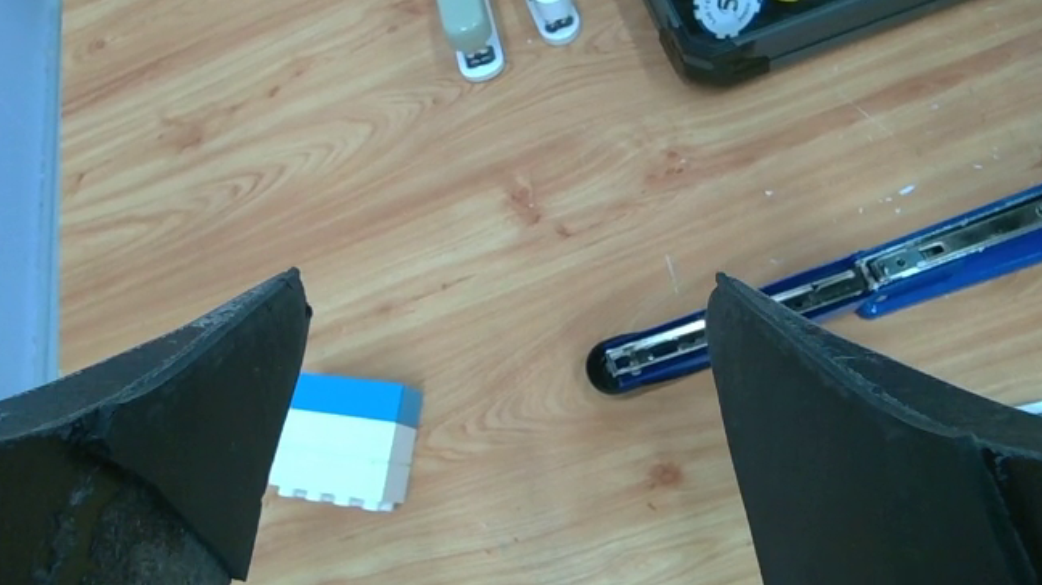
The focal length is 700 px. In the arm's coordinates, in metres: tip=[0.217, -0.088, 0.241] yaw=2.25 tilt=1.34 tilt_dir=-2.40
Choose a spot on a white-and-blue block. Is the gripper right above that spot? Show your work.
White-and-blue block: pixel (346, 444)
Spot straight below the gripper: (616, 432)
Error right in the image ≈ -0.132 m
Error up in the image ≈ -0.006 m
Image right, in the arm's axes = (cos(yaw), sin(yaw)) = (cos(2.25), sin(2.25)) = (-0.628, 0.778)
Image up, in the arm's axes = (-sin(yaw), cos(yaw)) = (-0.778, -0.628)
Move = error right × image right + error up × image up = -0.132 × (-0.628, 0.778) + (-0.006) × (-0.778, -0.628) = (0.088, -0.099) m
Target = tip + move = (0.217, -0.088) + (0.088, -0.099) = (0.305, -0.187) m
Distance to move = √(0.088² + (-0.099)²) = 0.132 m
Lined up (within 0.02 m)? 0.132 ≥ 0.02, so no
